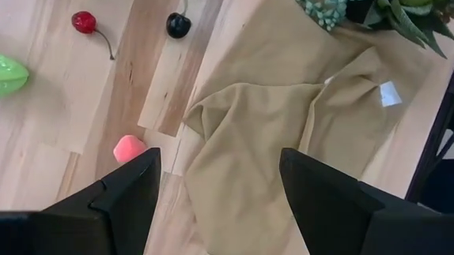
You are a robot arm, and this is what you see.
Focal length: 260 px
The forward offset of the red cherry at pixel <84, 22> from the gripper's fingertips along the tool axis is one hundred sixty-eight millimetres.
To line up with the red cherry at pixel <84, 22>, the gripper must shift left.
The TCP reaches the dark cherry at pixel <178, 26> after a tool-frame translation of thirty-five millimetres to the left, fifty-three millimetres up and one hundred seventy-eight millimetres forward.
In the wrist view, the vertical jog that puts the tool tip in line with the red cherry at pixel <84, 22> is fifty-seven millimetres up.
